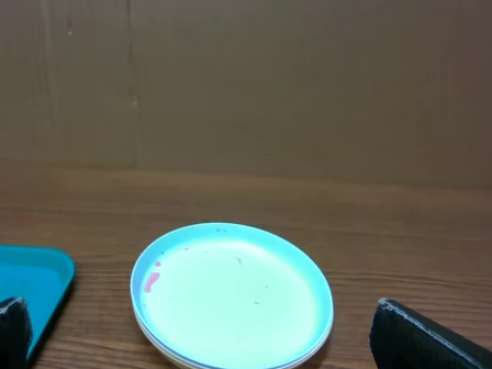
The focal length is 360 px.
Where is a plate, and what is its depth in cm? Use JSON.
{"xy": [232, 292], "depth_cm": 35.2}
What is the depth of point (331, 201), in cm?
55.2
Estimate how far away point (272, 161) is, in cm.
62.0
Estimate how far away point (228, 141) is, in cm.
61.3
